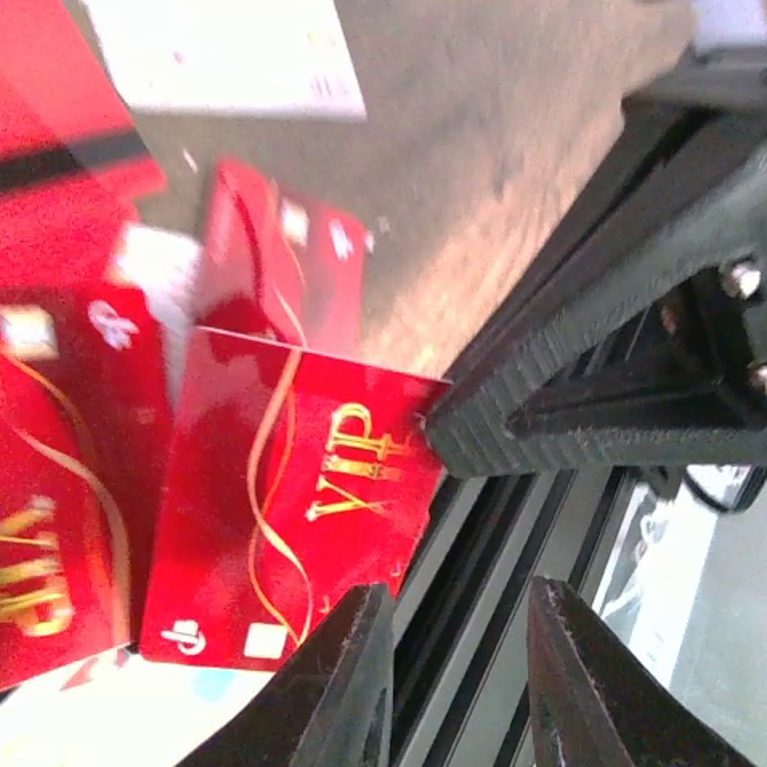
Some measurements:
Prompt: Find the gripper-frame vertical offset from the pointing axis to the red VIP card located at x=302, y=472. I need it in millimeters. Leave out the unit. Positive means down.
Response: -3

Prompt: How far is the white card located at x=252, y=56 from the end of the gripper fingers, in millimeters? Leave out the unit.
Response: 185

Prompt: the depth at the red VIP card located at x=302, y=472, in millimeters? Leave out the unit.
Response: 127

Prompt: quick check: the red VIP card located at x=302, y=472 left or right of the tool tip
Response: left

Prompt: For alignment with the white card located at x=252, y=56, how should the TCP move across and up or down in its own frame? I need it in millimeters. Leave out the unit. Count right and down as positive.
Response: -65, -84

